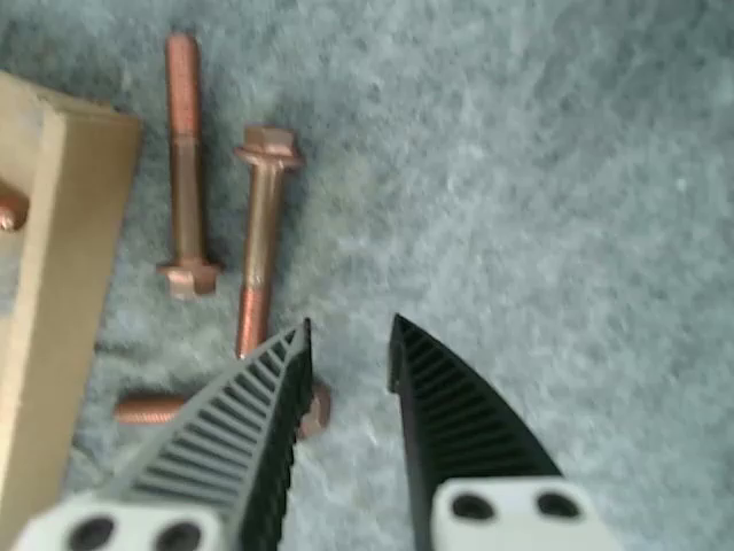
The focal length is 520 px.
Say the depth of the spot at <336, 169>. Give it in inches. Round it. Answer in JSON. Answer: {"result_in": 6}
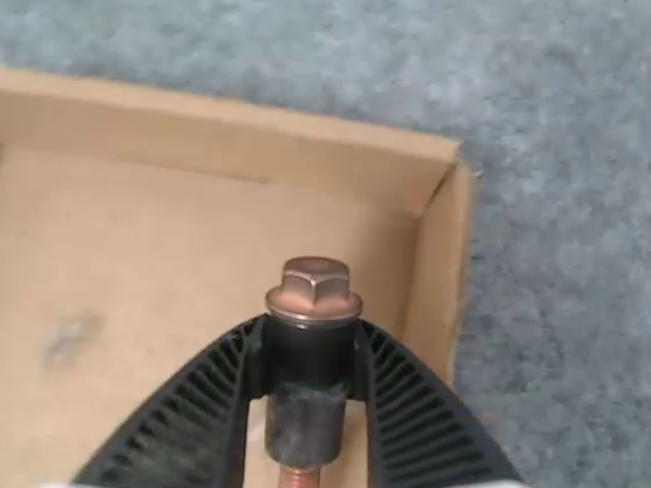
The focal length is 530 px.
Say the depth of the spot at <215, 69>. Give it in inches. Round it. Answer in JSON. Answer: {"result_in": 8}
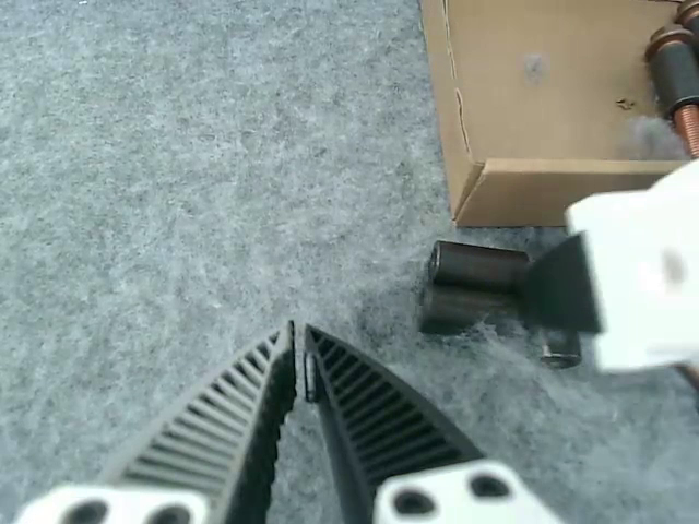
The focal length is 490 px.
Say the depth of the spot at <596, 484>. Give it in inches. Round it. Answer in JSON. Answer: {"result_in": 6}
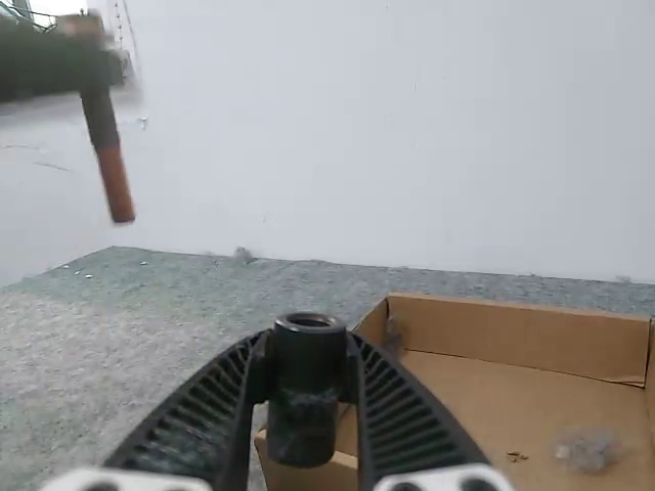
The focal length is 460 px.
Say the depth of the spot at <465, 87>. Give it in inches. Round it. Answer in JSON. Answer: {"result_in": 15}
